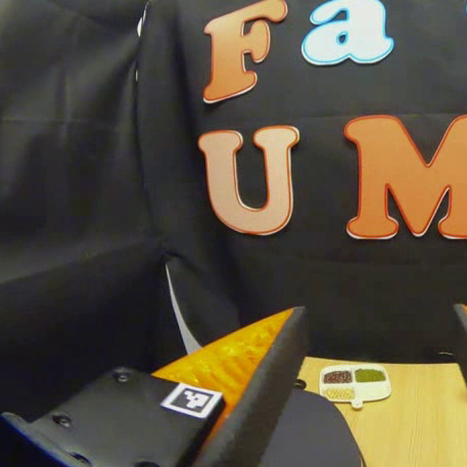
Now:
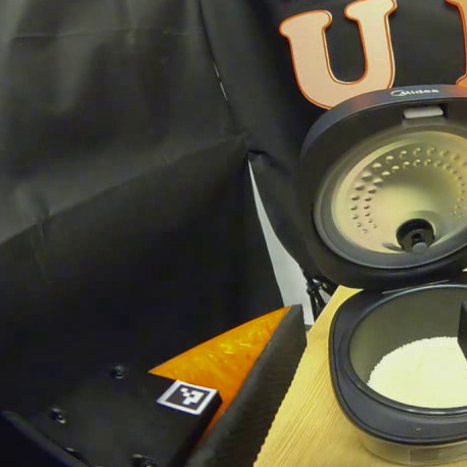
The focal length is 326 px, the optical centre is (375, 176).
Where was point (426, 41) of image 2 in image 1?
[324, 178]
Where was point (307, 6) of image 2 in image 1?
[223, 123]
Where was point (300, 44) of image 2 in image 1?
[214, 162]
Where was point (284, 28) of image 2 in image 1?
[202, 142]
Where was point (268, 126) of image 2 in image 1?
[185, 231]
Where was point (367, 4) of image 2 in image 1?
[273, 133]
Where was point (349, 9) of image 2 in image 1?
[258, 136]
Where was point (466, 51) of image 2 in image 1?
[360, 193]
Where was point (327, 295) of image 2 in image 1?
hidden
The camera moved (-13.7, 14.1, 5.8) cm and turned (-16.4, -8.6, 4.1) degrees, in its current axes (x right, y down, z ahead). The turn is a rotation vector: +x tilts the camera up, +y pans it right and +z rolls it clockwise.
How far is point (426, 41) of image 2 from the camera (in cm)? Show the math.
Match in image 1: (324, 178)
Lens distortion: too large to triangulate
Depth by eye ≈ 70.8 cm
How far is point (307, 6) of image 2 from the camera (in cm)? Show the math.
Match in image 1: (223, 123)
Lens distortion: too large to triangulate
Depth by eye ≈ 77.8 cm
